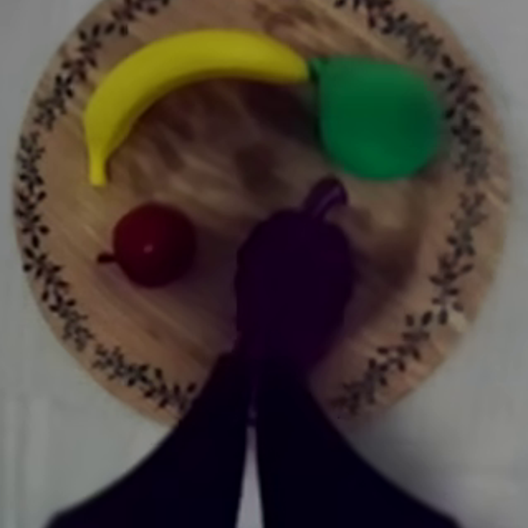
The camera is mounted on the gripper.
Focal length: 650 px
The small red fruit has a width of 4.9 centimeters.
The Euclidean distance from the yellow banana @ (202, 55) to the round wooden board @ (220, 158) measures 6.5 centimeters.
